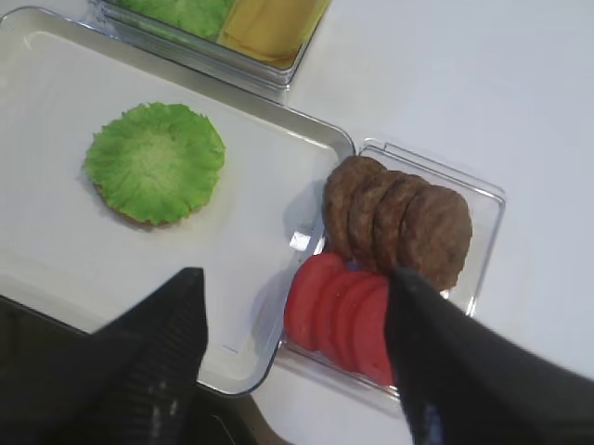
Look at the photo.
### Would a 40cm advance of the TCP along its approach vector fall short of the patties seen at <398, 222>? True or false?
false

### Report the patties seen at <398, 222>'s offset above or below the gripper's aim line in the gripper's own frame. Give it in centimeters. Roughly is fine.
8 down

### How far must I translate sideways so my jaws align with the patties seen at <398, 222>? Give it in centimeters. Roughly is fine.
8 to the right

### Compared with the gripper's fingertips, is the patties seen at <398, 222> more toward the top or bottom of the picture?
top

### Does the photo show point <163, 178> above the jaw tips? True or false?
true

